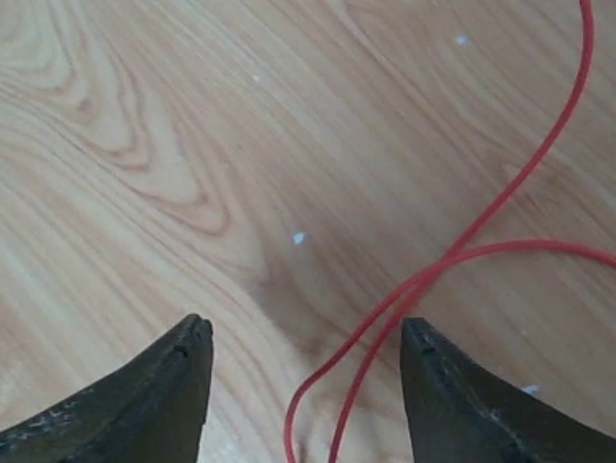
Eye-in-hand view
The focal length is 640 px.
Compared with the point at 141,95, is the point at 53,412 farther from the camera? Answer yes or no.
No

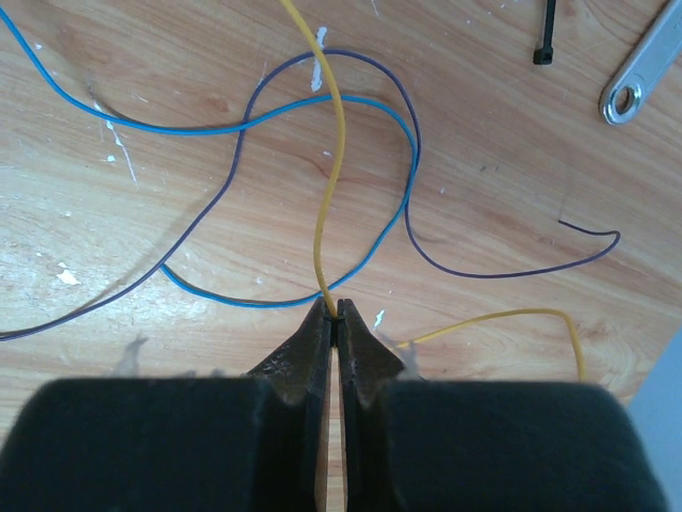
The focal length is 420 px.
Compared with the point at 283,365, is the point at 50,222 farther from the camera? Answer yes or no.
Yes

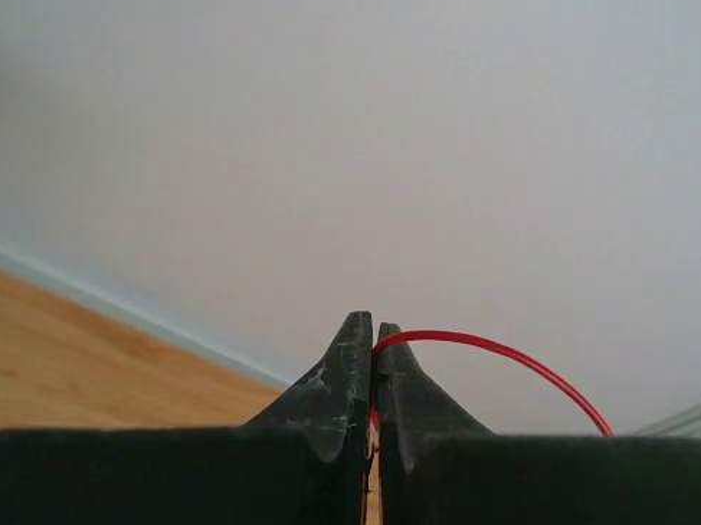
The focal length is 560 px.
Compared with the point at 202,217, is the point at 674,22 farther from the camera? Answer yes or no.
No

